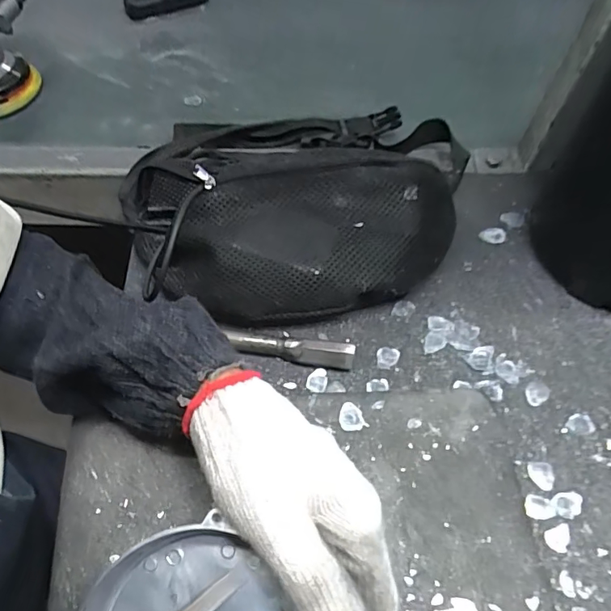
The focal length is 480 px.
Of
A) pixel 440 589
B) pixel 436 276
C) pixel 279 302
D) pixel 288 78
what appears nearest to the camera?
pixel 440 589

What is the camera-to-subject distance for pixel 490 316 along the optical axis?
0.430 meters

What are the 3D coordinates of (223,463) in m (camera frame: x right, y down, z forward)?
(-0.041, 0.078, 0.224)

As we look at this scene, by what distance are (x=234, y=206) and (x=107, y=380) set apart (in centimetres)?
19.3

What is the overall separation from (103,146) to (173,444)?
0.396 meters

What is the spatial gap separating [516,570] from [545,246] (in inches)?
11.59

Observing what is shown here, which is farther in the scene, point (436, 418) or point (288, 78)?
point (288, 78)

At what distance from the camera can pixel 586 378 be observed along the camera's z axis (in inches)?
15.81

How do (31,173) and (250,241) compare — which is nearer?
(250,241)

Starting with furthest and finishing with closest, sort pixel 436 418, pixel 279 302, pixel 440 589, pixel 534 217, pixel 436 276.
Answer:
1. pixel 534 217
2. pixel 436 276
3. pixel 279 302
4. pixel 436 418
5. pixel 440 589

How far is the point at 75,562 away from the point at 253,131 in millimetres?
458

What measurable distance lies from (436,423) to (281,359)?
5.03 inches

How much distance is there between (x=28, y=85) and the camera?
2.069ft

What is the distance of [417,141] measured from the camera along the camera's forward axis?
0.558 meters

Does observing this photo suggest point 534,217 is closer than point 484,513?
No

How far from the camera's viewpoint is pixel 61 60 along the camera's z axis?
0.690m

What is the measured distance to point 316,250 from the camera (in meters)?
0.397

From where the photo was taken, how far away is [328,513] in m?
0.218

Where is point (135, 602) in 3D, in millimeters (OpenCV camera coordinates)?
(-93, 163, 231)

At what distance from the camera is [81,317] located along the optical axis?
0.948 feet

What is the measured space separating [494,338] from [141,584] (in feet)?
1.069

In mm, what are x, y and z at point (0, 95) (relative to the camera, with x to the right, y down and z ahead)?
(-371, -246, 600)

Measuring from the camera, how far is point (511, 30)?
31.23 inches
